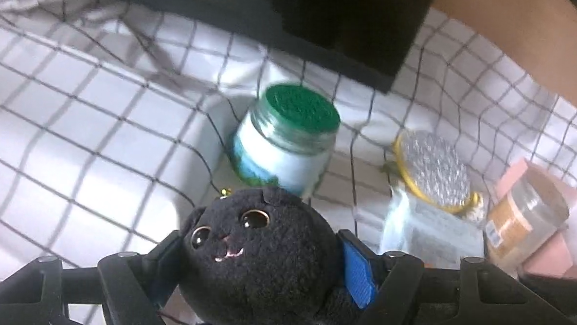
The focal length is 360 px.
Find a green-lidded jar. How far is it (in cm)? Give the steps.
Position in the image: (287, 139)
Edge pixels: (240, 123), (331, 153)
Size in pixels = √((331 - 240)² + (153 - 123)²) = 96 px
Actual size ≈ 7.6 cm
Depth = focal length · actual size / size in pixels = 360 · 7.6 / 96 = 28.5 cm
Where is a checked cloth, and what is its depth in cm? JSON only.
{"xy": [15, 119], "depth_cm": 23.2}
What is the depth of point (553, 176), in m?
0.43
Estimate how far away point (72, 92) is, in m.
0.26
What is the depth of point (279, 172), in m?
0.28
